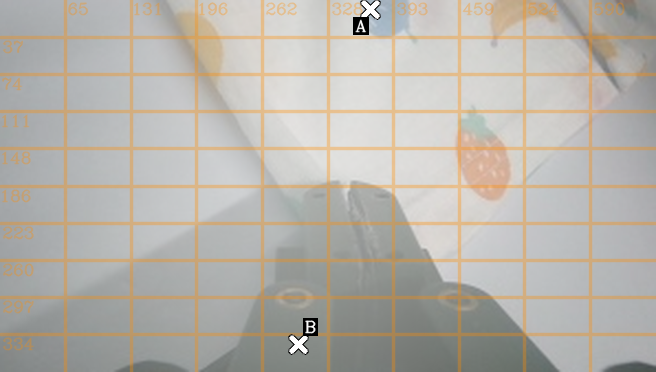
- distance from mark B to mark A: 4.6 in.
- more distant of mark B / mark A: Mark A.
